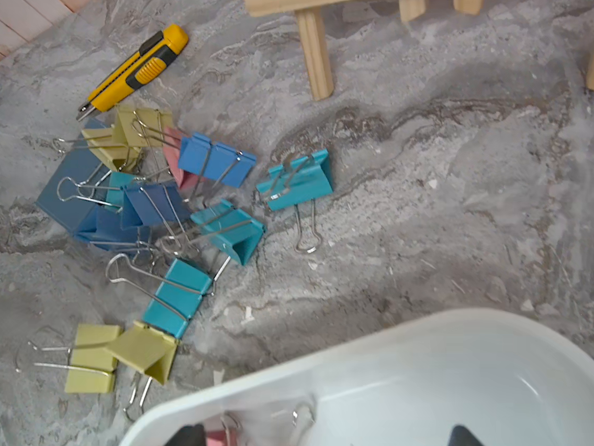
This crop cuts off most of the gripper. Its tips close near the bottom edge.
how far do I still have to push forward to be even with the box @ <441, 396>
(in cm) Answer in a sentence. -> The approach depth from the fingertips to the box @ <441, 396> is about 7.7 cm.
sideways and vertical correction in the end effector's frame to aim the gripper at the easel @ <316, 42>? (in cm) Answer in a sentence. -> It's 0.9 cm left and 9.5 cm up in the gripper's frame.
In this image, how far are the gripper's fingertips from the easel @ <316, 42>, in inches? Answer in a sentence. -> The distance from the fingertips to the easel @ <316, 42> is 9.3 in.
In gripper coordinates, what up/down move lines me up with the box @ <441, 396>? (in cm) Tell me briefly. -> It's 7.0 cm down.
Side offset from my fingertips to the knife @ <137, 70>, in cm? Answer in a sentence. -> Lining my fingers up with the knife @ <137, 70> takes a sideways move of 20.8 cm left.
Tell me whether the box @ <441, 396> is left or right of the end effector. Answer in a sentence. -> To center on the box @ <441, 396>, the arm must translate right.
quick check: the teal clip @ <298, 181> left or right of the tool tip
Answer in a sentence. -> With the gripper as reference, the teal clip @ <298, 181> sits to the left.
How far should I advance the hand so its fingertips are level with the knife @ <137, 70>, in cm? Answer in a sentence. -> Ignoring sideways offset, the knife @ <137, 70> is ahead of the fingertips along the approach axis by 35.5 cm.
